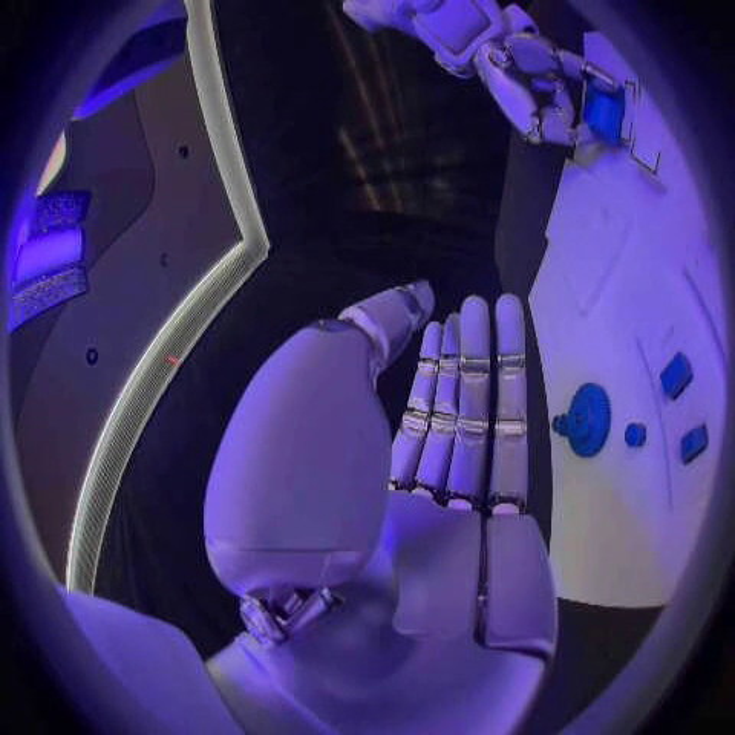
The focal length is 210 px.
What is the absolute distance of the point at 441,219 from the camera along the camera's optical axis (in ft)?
2.904

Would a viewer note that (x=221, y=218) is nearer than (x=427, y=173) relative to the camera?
No

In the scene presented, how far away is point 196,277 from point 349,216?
1054 millimetres

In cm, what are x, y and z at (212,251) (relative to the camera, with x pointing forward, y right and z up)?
(110.5, -108.2, 64.2)

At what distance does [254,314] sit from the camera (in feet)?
3.525

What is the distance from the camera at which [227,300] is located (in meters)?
1.217

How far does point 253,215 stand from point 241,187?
0.213 meters

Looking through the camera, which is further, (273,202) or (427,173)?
(273,202)

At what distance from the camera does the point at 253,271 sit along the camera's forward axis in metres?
1.323

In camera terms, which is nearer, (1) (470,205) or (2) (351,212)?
(1) (470,205)

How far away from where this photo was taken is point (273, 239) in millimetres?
1461

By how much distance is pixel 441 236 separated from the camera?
93.1 centimetres

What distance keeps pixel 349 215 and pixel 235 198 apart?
3.079 feet

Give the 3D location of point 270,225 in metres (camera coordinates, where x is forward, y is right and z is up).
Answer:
(1.433, -0.807, 0.929)

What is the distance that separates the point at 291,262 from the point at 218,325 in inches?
22.77

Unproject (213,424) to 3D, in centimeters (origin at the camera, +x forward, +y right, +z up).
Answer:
(79.1, -72.1, -20.9)

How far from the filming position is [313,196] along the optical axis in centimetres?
112.8

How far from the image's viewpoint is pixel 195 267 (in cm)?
103.0

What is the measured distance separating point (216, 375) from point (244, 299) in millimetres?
463

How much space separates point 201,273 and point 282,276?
0.593m

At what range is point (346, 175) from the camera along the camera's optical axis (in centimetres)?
96.4
